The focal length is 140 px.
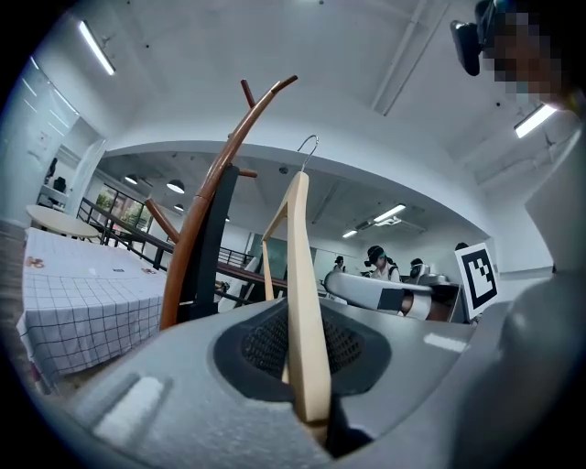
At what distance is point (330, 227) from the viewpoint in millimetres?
5198

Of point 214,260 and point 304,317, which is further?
point 214,260

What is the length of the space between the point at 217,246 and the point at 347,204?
4.109 meters

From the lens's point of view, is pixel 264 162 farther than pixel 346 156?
Yes

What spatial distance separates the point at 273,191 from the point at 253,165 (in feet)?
3.561

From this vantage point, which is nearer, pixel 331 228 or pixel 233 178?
pixel 233 178

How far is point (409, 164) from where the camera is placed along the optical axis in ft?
4.292

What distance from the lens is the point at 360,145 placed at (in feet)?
4.326

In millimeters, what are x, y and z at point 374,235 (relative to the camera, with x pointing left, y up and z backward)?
(-3148, -120, -4974)

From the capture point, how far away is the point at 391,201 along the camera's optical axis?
3238 mm

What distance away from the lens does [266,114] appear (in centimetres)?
138.0

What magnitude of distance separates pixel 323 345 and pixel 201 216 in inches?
10.37

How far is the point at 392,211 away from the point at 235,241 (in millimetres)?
5332

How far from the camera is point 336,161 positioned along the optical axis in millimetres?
1229

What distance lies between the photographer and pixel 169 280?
185 mm

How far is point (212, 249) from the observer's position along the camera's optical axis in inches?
9.11

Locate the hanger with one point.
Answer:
(301, 294)

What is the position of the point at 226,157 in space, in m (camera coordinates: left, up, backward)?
(0.143, 0.160, -0.253)
